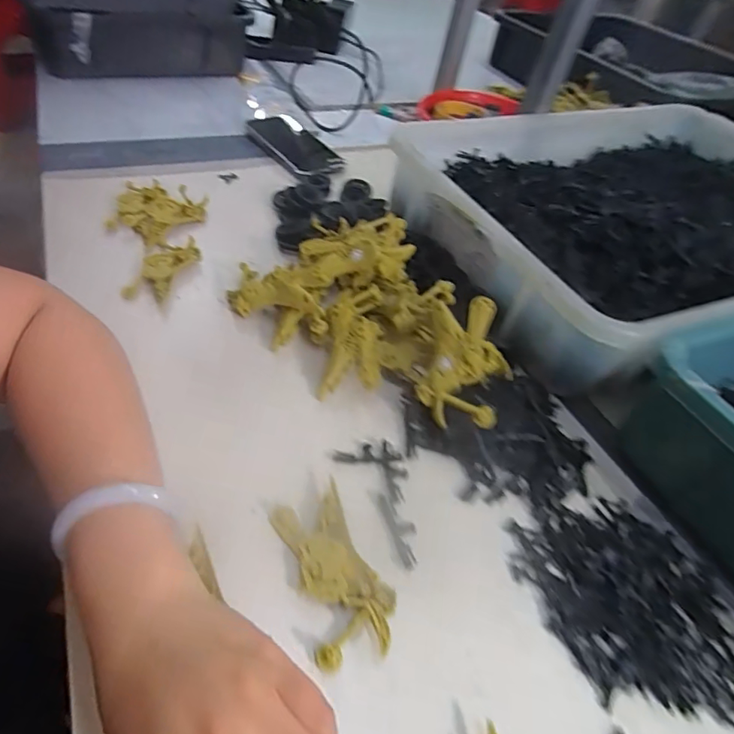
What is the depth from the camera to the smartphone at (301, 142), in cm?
73.9
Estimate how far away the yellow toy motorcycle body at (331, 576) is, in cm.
31.4
